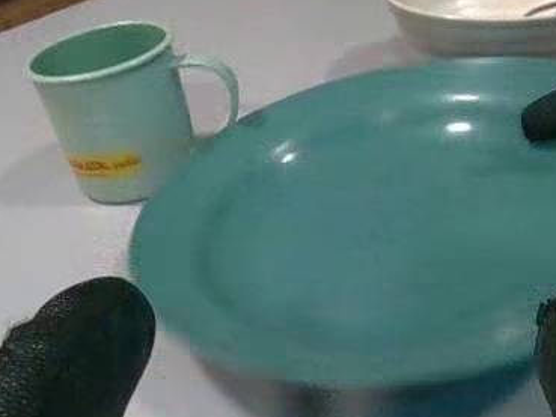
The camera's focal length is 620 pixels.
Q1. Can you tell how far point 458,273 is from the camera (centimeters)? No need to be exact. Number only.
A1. 25

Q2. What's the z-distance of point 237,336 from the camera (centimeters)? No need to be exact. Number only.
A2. 22

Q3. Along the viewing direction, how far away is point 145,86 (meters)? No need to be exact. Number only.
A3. 0.32

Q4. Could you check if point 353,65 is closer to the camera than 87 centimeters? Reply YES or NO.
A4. YES

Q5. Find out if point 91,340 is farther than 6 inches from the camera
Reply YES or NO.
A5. NO

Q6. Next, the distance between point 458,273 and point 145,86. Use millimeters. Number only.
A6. 179

